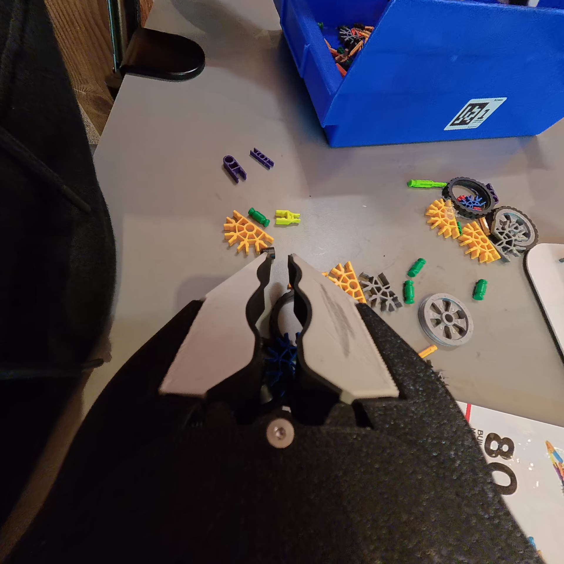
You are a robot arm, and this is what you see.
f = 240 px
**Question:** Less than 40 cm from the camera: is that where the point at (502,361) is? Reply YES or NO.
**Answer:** YES

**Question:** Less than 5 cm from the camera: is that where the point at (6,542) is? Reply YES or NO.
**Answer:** NO

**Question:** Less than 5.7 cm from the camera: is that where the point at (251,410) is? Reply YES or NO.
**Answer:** NO

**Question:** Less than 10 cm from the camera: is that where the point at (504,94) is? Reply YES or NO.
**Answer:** NO

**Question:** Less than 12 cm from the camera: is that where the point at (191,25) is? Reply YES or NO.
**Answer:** NO

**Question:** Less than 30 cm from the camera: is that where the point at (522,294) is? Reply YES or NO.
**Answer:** YES

